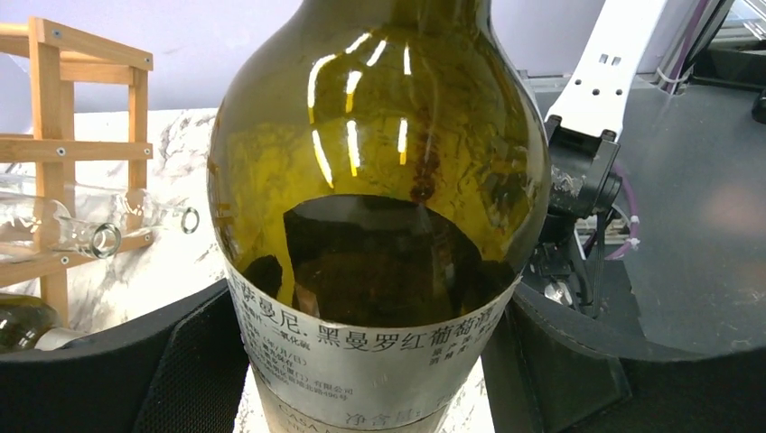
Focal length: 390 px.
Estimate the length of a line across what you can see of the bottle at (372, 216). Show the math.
True size ≈ 7.0 cm
Opposite edges: (211, 216), (544, 216)
Apparent size = 544 − 211 = 333 px
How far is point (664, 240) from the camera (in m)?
0.444
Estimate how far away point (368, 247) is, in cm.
6.9
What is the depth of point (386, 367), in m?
0.080
